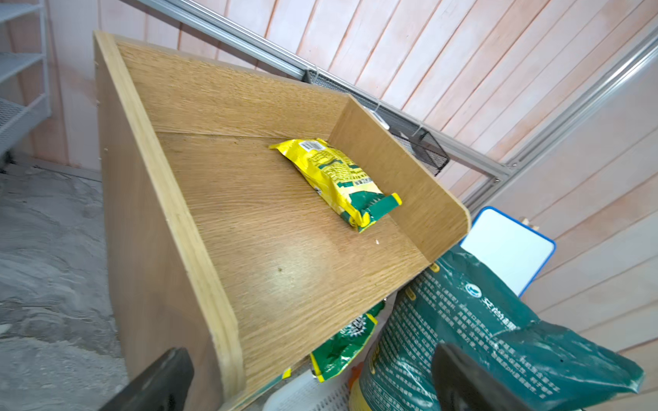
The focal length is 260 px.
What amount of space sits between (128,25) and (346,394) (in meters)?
0.729

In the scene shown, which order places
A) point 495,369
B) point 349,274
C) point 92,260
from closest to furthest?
point 349,274
point 495,369
point 92,260

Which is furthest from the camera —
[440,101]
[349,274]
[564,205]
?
[564,205]

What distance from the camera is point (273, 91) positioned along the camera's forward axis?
0.300 m

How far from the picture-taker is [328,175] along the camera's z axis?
0.299 meters

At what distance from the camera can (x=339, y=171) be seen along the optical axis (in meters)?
0.314

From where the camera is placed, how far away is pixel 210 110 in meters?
0.269

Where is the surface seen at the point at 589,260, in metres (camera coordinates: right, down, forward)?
(0.603, 0.120, 0.644)

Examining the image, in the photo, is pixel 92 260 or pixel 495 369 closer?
pixel 495 369

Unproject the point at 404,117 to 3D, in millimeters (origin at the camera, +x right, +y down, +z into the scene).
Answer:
(171, -191, 617)

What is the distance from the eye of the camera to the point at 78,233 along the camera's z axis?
1.477 feet

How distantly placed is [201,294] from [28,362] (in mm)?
443

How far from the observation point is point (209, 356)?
0.101 m

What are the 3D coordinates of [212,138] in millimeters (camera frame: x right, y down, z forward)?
(-131, -70, 282)

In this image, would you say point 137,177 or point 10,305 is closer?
point 137,177

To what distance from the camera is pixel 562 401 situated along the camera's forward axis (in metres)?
0.277

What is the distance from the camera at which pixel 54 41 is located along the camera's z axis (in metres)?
0.394

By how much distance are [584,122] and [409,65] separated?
18.97 inches

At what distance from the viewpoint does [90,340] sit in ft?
1.195

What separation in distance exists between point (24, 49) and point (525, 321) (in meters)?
0.809

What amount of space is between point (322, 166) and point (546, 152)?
0.735 m

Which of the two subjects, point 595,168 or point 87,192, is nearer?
point 87,192

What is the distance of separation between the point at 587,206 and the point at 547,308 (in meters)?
0.254
